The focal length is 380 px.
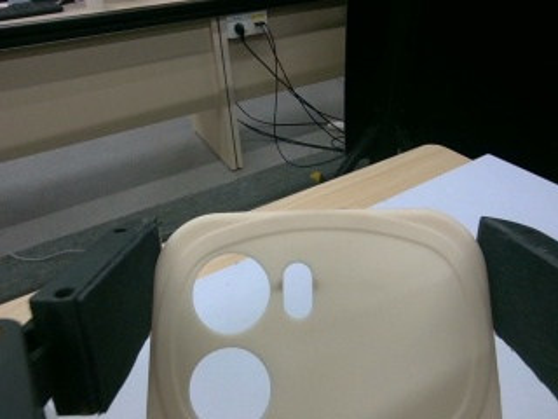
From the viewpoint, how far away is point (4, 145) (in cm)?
136.9

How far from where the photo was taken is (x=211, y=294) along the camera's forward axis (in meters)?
0.369

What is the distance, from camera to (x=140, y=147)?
2107mm

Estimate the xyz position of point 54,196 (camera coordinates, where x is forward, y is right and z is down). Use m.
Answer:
(1.763, -1.039, -0.061)

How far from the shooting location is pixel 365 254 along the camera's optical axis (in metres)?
0.084

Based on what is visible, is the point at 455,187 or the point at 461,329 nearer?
the point at 461,329

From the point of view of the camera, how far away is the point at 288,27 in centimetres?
156.7

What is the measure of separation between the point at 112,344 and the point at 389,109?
142.7cm

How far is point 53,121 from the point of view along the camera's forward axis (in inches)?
55.13

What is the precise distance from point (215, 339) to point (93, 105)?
1570mm

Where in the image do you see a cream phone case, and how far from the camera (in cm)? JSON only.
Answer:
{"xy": [370, 332], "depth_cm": 8.3}

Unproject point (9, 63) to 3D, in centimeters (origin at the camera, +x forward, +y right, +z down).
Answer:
(123.4, -87.4, -47.3)

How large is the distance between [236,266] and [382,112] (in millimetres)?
1171

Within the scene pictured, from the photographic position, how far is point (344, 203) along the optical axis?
0.500 meters

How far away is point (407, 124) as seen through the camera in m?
1.427

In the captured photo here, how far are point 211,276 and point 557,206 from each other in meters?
0.403

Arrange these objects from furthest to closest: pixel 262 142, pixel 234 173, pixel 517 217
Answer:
pixel 262 142
pixel 234 173
pixel 517 217

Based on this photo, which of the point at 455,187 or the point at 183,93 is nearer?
the point at 455,187
